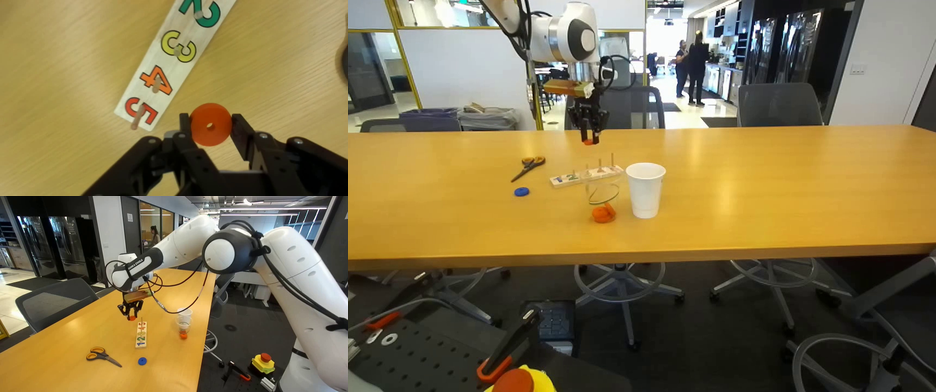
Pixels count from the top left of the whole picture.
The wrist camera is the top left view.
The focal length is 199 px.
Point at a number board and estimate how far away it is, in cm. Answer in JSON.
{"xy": [170, 63], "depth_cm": 22.8}
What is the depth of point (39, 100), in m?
0.254
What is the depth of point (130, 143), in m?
0.279
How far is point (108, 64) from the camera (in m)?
0.239
